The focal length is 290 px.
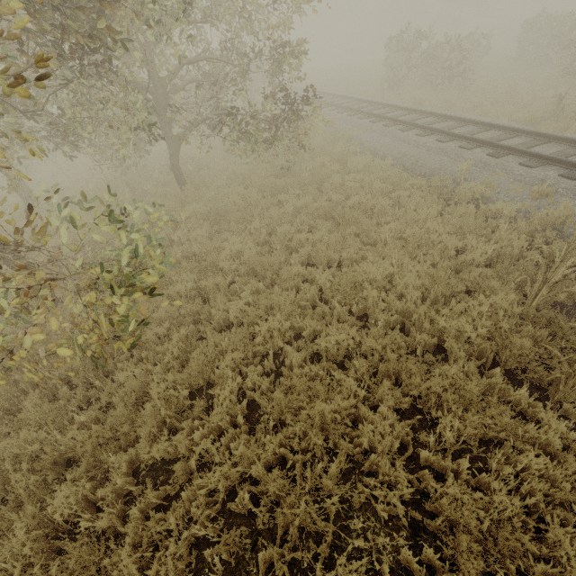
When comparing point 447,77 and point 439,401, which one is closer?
point 439,401

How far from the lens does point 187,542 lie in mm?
3170

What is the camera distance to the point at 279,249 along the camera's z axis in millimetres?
7082

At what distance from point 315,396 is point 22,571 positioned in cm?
355

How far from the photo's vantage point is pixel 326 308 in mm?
5391

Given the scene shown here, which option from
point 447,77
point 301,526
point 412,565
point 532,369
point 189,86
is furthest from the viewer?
point 447,77

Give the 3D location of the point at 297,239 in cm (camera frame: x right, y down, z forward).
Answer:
(23, -117, 700)

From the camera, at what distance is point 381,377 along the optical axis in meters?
4.33

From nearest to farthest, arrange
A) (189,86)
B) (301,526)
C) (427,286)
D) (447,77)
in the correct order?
(301,526)
(427,286)
(189,86)
(447,77)

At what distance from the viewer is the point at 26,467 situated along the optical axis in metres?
3.56

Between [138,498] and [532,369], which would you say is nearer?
[138,498]

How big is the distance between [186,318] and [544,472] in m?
5.48

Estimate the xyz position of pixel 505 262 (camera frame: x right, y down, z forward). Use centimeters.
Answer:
(391, -46, 518)

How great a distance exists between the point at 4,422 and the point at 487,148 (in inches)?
518

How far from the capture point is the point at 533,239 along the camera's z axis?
6.21 m

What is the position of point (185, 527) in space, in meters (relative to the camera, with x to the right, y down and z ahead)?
(-1.18, 2.78, 3.33)

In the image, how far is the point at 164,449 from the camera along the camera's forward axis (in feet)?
12.2

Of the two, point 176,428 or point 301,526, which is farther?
point 176,428

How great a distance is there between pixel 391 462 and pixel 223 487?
2.05 metres

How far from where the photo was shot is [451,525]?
3.02m

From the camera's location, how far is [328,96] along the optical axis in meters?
19.2

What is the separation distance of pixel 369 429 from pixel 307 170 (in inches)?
362

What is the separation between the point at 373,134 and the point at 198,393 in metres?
12.1
